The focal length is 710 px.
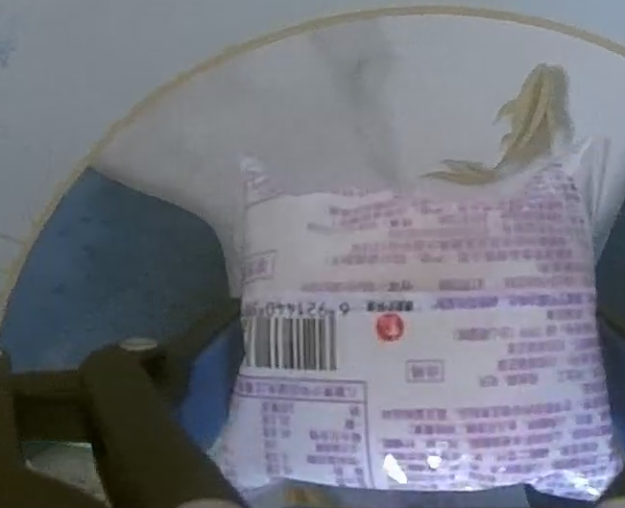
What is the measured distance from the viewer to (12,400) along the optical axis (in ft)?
0.28

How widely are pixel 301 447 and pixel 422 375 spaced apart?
0.075ft

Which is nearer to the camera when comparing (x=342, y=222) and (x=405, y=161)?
(x=342, y=222)

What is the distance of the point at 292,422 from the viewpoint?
114 millimetres

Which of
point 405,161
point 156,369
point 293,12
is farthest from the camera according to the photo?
point 293,12

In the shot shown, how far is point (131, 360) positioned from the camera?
97mm

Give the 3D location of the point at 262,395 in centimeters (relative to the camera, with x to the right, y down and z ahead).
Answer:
(-0.8, 2.3, 11.6)

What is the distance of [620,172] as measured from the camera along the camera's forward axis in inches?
7.31

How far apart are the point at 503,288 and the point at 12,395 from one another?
0.07m

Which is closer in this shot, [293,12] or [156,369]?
[156,369]

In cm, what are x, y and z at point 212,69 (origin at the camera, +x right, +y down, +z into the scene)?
(-3.2, -5.6, 21.7)

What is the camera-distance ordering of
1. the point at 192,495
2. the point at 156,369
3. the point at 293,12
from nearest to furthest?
the point at 192,495 < the point at 156,369 < the point at 293,12

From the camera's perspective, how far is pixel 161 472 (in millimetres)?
69

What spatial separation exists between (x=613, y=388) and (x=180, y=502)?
0.07m

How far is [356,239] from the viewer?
0.12 m

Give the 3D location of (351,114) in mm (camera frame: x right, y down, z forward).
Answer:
(11, -40, 204)

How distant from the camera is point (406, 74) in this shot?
0.21 m

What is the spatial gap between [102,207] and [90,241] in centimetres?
1.1

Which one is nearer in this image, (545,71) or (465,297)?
(465,297)

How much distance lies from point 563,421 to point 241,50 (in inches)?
6.14

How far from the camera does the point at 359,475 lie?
0.11 metres

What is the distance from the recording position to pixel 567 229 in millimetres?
114

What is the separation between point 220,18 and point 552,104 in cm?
11.0
